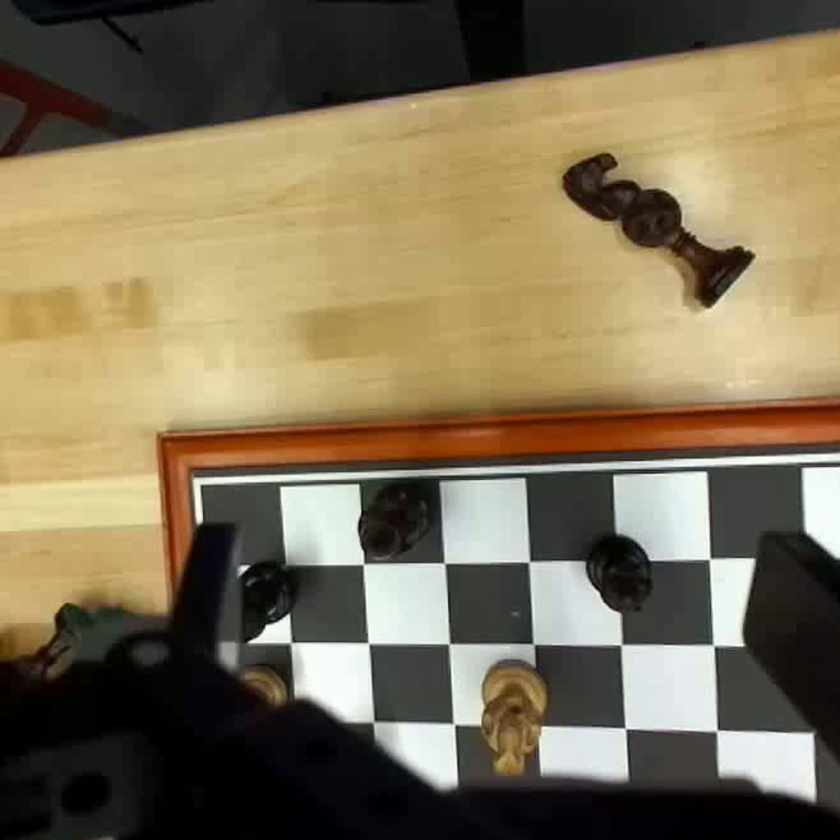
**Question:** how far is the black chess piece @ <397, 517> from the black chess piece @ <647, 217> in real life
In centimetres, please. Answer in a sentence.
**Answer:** Measured in 3D, the distance from the black chess piece @ <647, 217> to the black chess piece @ <397, 517> is 17.7 cm.

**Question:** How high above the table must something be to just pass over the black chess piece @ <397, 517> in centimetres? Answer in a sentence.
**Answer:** Measured up from the table, the highest point of the black chess piece @ <397, 517> is at 6.0 cm.

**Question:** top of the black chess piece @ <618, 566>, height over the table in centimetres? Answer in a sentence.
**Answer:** The top of the black chess piece @ <618, 566> is 4.6 cm above the table.

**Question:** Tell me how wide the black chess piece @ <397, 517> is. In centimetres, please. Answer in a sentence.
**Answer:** In reality, the black chess piece @ <397, 517> is 2.8 cm wide.

